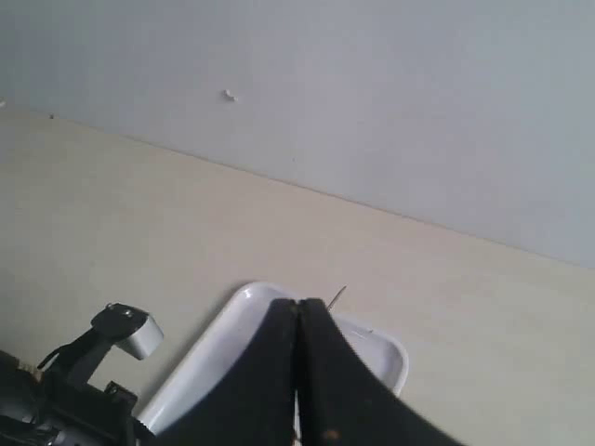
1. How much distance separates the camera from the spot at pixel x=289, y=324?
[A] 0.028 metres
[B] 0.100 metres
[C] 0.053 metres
[B]
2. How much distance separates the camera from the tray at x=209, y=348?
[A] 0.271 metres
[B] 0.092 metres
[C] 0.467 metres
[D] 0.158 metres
[C]
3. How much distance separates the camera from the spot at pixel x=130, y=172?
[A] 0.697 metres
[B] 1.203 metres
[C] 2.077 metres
[A]
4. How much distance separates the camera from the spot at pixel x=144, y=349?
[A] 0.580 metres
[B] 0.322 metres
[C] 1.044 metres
[B]
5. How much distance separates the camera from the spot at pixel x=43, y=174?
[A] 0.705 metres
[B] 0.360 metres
[A]
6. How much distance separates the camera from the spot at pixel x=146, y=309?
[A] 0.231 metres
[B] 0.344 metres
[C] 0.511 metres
[C]
